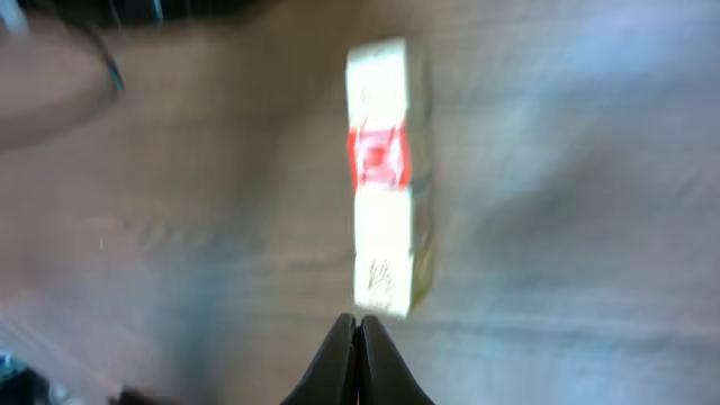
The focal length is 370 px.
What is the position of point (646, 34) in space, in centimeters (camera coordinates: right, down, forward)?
(11.3, -6.5, 14.1)

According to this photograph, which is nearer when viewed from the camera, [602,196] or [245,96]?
[602,196]

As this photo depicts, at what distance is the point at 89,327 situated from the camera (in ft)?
1.425

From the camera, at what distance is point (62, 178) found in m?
0.407

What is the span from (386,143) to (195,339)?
27.0 cm

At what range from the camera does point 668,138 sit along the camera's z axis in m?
0.143

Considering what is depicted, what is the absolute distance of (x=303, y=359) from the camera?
0.264m

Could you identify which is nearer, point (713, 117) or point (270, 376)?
point (713, 117)

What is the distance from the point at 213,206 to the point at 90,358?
1.086 ft

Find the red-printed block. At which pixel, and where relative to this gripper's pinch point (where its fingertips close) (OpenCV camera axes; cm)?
(378, 158), offset (1.1, -5.5, 8.0)

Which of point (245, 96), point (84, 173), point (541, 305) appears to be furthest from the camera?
point (84, 173)

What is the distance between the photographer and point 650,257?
0.152 m

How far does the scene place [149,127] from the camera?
0.312m

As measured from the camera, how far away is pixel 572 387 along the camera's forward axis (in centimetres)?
17.5

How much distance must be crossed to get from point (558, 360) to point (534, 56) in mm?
144

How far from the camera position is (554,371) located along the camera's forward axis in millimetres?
178

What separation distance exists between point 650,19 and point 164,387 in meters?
0.464

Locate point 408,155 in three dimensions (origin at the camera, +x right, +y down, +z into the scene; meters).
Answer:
(0.024, -0.021, 0.167)
